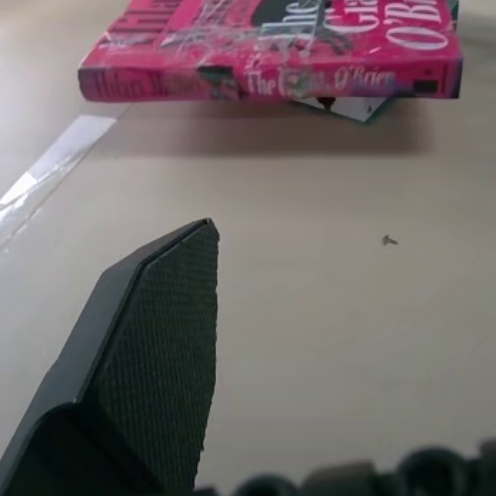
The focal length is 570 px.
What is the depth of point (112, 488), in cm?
6.7
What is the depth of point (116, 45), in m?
0.37
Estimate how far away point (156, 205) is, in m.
0.32
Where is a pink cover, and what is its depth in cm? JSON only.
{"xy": [199, 36], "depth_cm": 37.2}
